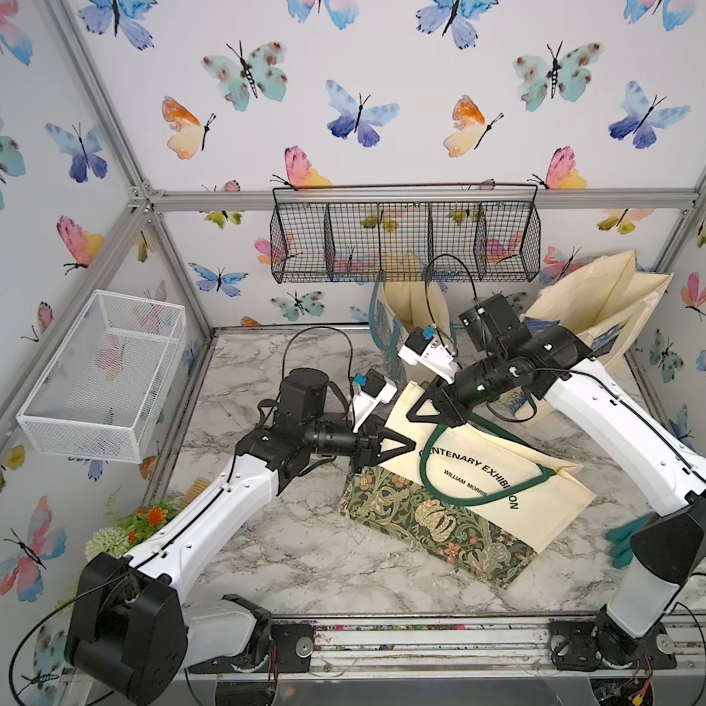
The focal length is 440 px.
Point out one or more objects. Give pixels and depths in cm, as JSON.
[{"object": "cream bag starry night print", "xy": [610, 291], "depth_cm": 107.2}]
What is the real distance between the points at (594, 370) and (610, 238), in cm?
67.5
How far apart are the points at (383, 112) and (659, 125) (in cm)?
53.8
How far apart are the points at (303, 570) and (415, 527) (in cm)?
25.8
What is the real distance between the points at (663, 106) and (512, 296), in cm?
50.8
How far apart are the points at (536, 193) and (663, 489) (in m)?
0.68
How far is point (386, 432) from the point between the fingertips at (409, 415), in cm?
5.4
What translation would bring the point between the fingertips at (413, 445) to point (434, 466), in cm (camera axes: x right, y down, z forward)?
3.5, 3.7, 1.9
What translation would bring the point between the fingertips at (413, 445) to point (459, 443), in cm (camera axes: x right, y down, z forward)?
7.0, -0.7, -2.7
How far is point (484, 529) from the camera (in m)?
0.76
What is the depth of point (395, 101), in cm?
83.8
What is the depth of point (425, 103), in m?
0.84
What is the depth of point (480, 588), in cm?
82.1
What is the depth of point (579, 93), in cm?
82.4
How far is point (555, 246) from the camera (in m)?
1.09
